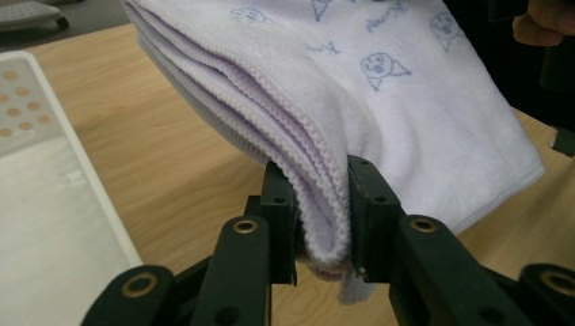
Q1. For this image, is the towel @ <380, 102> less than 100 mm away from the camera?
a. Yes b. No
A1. b

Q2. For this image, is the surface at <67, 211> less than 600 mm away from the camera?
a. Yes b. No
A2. a

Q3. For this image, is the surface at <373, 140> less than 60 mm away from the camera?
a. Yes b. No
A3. b

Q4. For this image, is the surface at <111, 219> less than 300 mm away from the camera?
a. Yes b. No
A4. a

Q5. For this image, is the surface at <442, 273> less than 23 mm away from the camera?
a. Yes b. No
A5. b

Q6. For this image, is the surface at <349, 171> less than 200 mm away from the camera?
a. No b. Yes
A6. b

